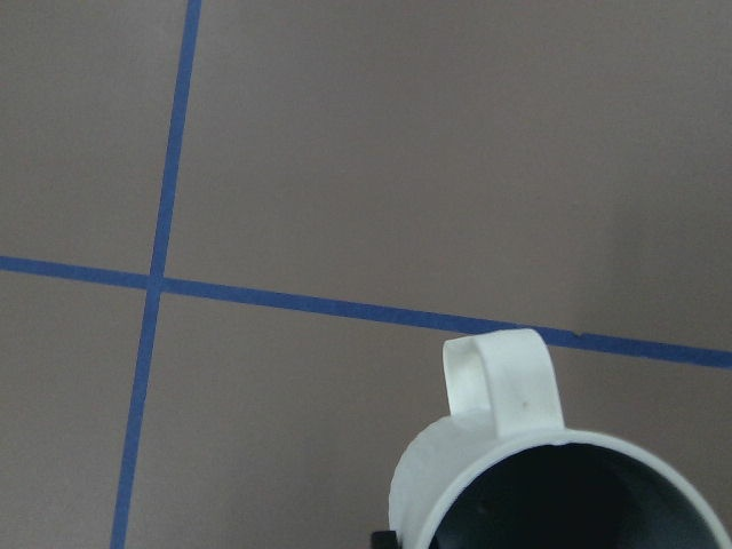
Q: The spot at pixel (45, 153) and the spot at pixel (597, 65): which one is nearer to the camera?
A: The spot at pixel (597, 65) is closer.
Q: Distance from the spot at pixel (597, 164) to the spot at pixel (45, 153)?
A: My estimate is 36.5 cm.
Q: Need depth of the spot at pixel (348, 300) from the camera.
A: Depth: 33.3 cm.
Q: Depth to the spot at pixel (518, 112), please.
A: I'd say 32.3 cm.
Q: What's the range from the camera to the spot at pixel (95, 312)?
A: It's roughly 35.8 cm from the lens.
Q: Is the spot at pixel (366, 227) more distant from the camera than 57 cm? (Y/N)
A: N
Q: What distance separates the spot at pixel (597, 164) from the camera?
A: Estimated at 31.4 cm.
